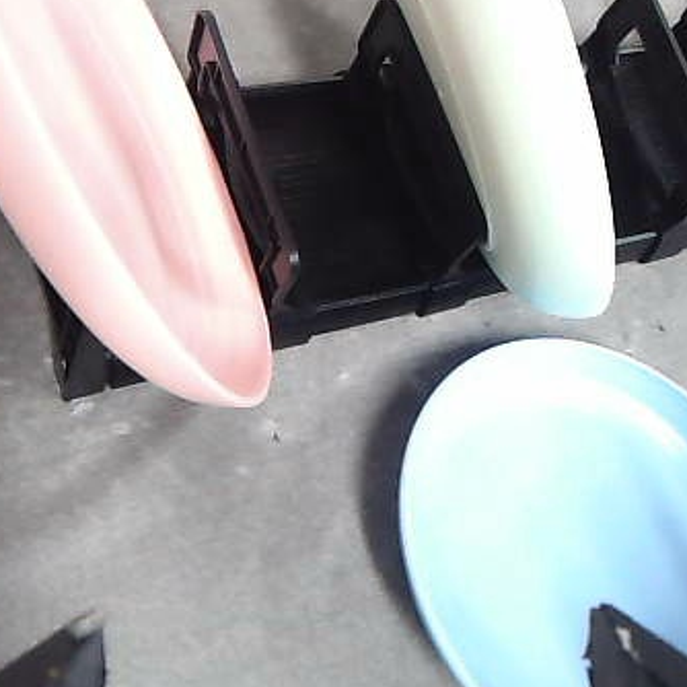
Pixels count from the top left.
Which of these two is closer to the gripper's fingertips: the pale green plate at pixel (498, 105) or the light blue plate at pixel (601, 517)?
pale green plate
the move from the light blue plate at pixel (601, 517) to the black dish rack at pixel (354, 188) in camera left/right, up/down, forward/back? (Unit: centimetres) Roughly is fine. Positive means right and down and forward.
[-12, -15, -1]
